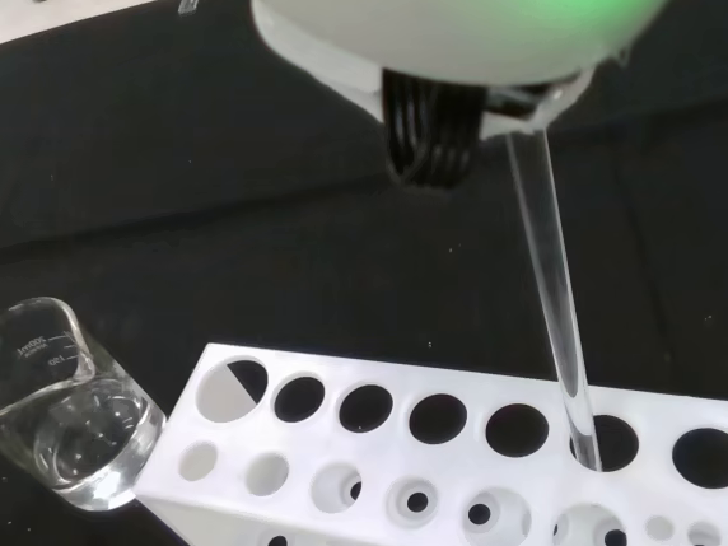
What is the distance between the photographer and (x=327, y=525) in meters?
0.265

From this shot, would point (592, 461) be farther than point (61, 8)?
No

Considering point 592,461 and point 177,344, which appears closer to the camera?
point 592,461

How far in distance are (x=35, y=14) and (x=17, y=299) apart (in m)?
2.596

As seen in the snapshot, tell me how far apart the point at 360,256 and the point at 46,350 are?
18.4cm

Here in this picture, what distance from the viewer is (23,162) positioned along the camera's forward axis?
2.158 feet

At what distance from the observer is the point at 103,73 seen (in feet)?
2.368

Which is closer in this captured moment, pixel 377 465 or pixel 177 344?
pixel 377 465

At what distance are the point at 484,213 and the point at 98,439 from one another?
0.251m

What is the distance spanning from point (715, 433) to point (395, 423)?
0.108 metres

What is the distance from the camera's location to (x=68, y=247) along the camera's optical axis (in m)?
0.564

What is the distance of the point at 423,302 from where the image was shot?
1.439 feet

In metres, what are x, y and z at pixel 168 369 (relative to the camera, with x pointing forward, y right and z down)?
(0.459, -0.115, 0.057)

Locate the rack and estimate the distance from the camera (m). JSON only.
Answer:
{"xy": [458, 462], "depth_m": 0.268}

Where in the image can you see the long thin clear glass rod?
[553, 295]

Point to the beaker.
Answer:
(45, 404)

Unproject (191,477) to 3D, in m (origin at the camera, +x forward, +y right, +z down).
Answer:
(0.302, -0.067, 0.079)

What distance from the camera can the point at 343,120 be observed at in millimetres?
572

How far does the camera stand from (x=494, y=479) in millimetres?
261

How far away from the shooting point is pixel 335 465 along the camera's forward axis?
11.07 inches
